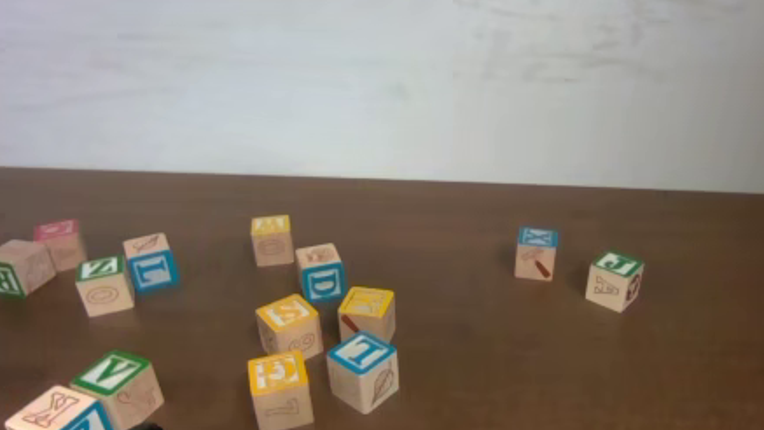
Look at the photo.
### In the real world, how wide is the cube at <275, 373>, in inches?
roughly 1.1 in

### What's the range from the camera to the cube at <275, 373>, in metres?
roughly 0.313 m

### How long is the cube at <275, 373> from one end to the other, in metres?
roughly 0.041 m

